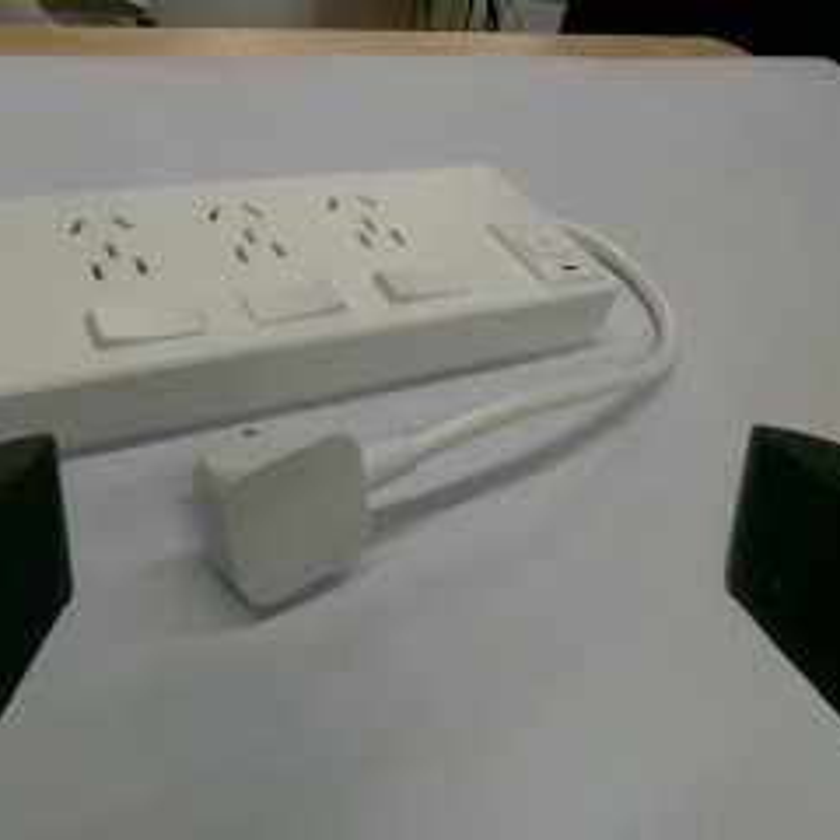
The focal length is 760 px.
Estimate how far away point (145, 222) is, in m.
0.24
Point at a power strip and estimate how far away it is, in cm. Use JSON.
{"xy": [162, 309], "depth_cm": 20.6}
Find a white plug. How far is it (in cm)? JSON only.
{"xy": [278, 484], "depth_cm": 16.2}
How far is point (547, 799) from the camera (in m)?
0.16
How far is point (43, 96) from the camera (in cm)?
33.4
